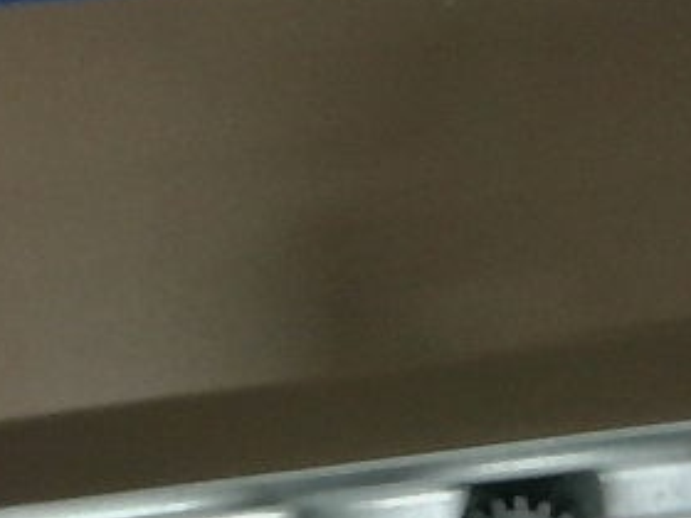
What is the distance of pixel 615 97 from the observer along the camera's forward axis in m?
0.149

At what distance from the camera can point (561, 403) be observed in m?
0.155

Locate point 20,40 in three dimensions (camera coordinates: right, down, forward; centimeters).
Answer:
(-4.6, -3.1, 16.4)

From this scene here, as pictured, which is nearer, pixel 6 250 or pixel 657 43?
pixel 657 43

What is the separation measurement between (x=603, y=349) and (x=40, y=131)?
84 mm

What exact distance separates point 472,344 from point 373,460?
21mm

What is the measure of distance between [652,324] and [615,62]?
0.035m

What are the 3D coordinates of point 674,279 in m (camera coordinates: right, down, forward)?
(0.044, 0.003, 0.151)

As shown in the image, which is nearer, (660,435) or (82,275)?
(660,435)

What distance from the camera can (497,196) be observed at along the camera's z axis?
0.154 meters

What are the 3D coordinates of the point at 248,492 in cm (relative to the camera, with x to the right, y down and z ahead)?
(-1.3, 3.1, 15.6)

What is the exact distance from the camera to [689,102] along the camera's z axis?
148mm

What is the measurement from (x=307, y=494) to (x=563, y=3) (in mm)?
75

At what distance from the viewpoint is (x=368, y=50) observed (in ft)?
0.507

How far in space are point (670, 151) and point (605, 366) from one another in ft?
0.098

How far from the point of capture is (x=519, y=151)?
0.500ft

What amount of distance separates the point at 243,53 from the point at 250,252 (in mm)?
28

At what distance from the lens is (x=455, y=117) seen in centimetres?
15.3

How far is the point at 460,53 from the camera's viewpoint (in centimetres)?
15.2

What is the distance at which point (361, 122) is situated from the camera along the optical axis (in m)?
0.156
